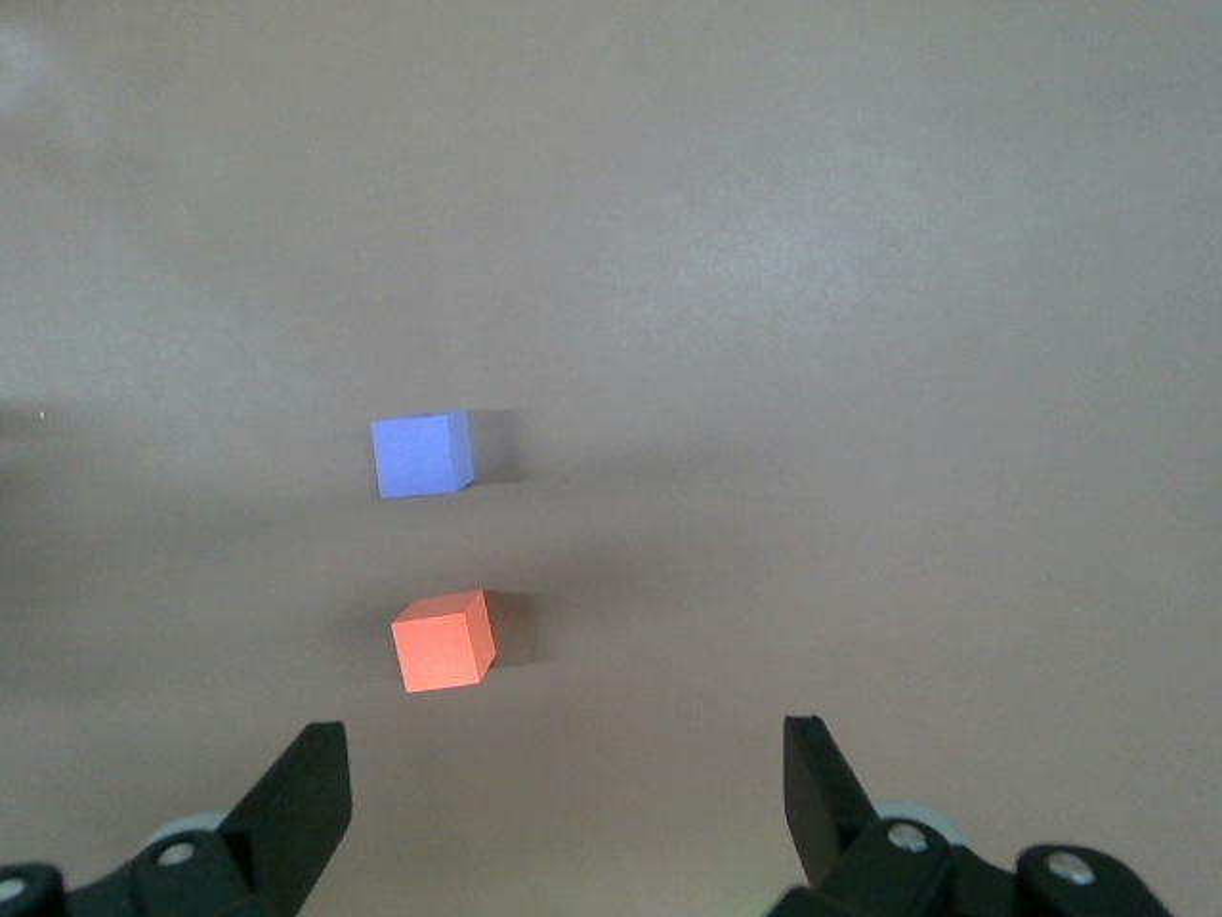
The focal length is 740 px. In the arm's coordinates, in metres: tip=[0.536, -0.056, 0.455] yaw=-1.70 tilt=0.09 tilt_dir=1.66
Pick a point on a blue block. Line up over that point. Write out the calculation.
Blue block: pixel (422, 453)
Going straight down, the gripper lands at: (646, 458)
Gap right in the image ≈ -0.168 m
Gap up in the image ≈ 0.011 m
Image right, in the arm's axes = (cos(yaw), sin(yaw)) = (cos(-1.70), sin(-1.70)) = (-0.129, -0.992)
Image up, in the arm's axes = (-sin(yaw), cos(yaw)) = (0.992, -0.129)
Move = gap right · image right + gap up · image up = -0.168 · (-0.129, -0.992) + 0.011 · (0.992, -0.129) = (0.033, 0.165) m
Goal = tip + move = (0.536, -0.056) + (0.033, 0.165) = (0.569, 0.109) m
Distance to move = √(0.033² + 0.165²) = 0.168 m
Lined up before moving (within 0.02 m)? 0.168 ≥ 0.02, so no
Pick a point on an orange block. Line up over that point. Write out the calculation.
Orange block: pixel (443, 631)
Going straight down, the gripper lands at: (646, 458)
Gap right in the image ≈ -0.159 m
Gap up in the image ≈ -0.131 m
Image right, in the arm's axes = (cos(yaw), sin(yaw)) = (cos(-1.70), sin(-1.70)) = (-0.129, -0.992)
Image up, in the arm's axes = (-sin(yaw), cos(yaw)) = (0.992, -0.129)
Move = gap right · image right + gap up · image up = -0.159 · (-0.129, -0.992) + (-0.131) · (0.992, -0.129) = (-0.109, 0.175) m
Goal = tip + move = (0.536, -0.056) + (-0.109, 0.175) = (0.427, 0.119) m
Distance to move = √((-0.109)² + 0.175²) = 0.206 m
Lined up before moving (within 0.02 m)? 0.206 ≥ 0.02, so no
